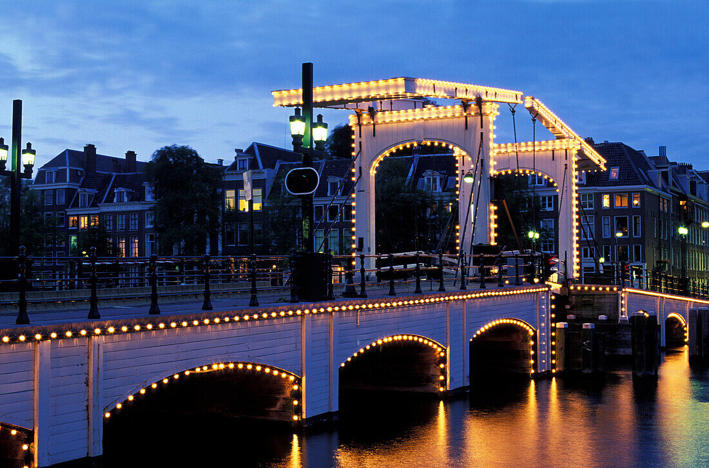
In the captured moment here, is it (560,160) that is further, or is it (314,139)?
(560,160)

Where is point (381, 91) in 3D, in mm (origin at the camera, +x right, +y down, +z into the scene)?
(709, -3702, 21375)

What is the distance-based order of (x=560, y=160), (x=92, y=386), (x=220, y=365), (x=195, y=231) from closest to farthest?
(x=92, y=386) < (x=220, y=365) < (x=560, y=160) < (x=195, y=231)

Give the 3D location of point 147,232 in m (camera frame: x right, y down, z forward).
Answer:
(-15.78, -0.15, 62.91)

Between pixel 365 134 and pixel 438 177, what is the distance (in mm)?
32709

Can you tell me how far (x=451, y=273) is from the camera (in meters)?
24.3

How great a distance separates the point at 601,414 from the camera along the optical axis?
17.9m

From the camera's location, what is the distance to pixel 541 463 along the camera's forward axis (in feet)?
43.5

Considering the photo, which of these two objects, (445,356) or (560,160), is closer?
(445,356)

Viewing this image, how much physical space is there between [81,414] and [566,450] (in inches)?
323

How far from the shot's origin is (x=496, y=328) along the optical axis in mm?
25219

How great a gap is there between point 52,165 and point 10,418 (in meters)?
66.1

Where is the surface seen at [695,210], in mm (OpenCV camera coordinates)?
(29992, -2100, 72750)

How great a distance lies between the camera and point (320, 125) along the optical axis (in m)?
15.2

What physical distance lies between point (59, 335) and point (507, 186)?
131 ft

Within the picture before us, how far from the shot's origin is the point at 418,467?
510 inches

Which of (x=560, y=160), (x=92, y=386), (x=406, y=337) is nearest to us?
(x=92, y=386)

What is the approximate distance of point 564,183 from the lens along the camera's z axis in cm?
2875

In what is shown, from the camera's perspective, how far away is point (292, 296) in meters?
14.5

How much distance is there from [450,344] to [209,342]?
8878mm

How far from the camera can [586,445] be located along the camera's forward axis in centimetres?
1456

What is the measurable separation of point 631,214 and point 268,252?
2703 centimetres

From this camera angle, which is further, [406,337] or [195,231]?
[195,231]
